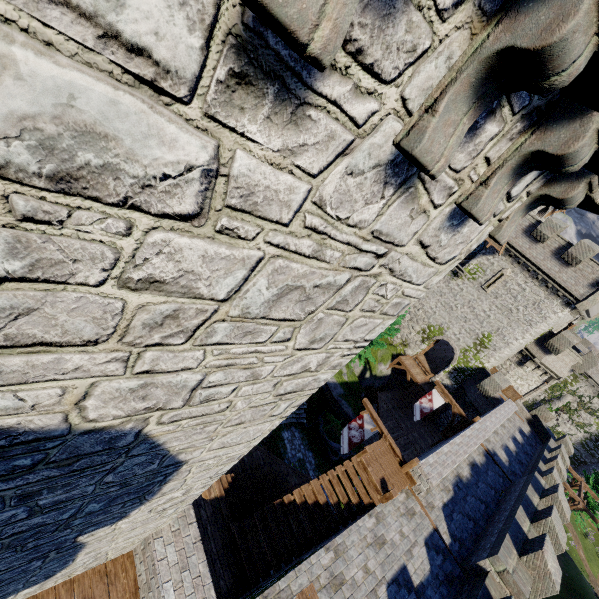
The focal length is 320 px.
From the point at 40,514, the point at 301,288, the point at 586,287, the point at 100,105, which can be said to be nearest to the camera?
the point at 100,105

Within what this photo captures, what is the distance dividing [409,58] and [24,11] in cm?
131

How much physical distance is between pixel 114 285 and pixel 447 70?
185cm

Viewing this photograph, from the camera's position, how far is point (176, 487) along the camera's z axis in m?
4.82

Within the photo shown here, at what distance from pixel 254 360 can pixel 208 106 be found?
6.86ft

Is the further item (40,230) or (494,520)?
(494,520)

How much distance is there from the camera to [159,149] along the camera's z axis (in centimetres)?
114

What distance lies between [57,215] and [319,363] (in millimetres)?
2917

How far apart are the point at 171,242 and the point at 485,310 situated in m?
34.5

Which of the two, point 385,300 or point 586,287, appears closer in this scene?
point 385,300

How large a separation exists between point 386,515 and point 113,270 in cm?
1407

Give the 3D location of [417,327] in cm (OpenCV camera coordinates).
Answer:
(1272, 298, 3471)

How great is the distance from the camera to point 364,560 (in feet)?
33.8

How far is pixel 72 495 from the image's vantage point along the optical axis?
3.20 m

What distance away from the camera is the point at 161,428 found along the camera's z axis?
2981 millimetres

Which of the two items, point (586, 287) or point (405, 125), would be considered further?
point (586, 287)

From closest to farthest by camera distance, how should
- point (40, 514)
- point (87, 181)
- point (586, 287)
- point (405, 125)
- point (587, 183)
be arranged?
point (87, 181) → point (405, 125) → point (587, 183) → point (40, 514) → point (586, 287)

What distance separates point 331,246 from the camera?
2075mm

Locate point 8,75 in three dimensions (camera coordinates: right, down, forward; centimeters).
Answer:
(-77, -60, 83)

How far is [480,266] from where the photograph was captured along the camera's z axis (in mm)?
31255

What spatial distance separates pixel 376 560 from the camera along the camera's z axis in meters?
10.6

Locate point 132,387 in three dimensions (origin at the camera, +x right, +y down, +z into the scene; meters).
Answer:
(-1.17, 0.61, 2.24)

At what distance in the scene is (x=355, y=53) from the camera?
3.97ft
